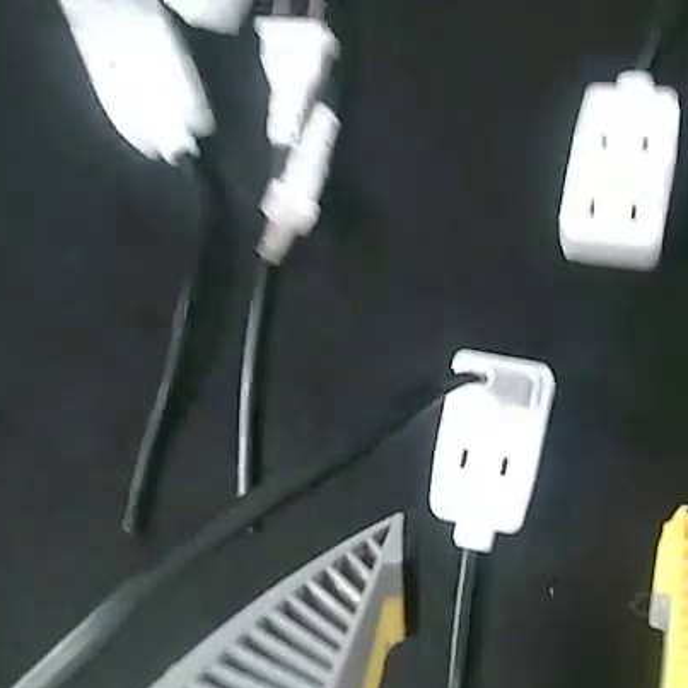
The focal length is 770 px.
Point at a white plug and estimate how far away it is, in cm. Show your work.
Location: (617, 188)
Edge pixels: (604, 264), (636, 72)
Span in the image = sqrt((636 - 604)^2 + (264 - 72)^2) = 195 px
True span ≈ 5.2 cm
Distance = focal length * true span / span in the image = 770 * 5.2 / 195 = 20.5 cm
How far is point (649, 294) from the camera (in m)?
0.228
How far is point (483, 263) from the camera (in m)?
0.235
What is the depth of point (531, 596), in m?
0.231
